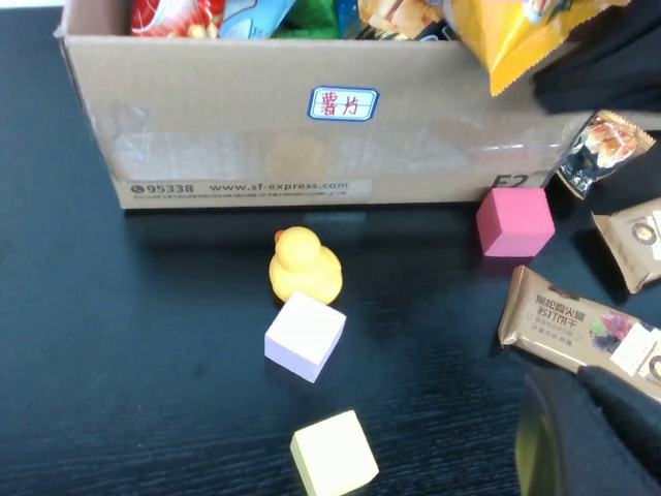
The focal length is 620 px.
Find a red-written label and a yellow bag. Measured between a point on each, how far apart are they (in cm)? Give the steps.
Red-written label: pixel (344, 102), depth: about 36.4 cm
Yellow bag: pixel (515, 36), depth: about 29.3 cm
Gap across the image: about 7.9 cm
Depth gap = 36.4 - 29.3 = 7.1 cm
Total distance = sqrt(gap across the image^2 + depth gap^2) = sqrt(7.9^2 + 7.1^2) = 10.6 cm
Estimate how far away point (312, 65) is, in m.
0.337
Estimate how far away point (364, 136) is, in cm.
39.5
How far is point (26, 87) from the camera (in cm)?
49.2
